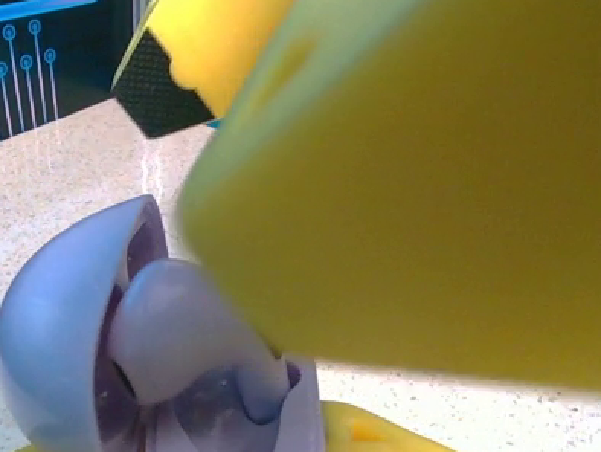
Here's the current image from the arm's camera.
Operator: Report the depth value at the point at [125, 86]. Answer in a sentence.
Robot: Measured from the camera, the point at [125, 86] is 11.9 centimetres away.
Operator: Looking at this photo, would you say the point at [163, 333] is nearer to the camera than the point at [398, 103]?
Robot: No.
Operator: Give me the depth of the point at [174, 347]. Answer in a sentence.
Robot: The depth of the point at [174, 347] is 6.2 centimetres.
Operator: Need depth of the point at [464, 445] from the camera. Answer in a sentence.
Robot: The point at [464, 445] appears at a camera distance of 40.4 centimetres.
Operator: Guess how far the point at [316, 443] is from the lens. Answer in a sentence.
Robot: The point at [316, 443] appears at a camera distance of 6.8 centimetres.
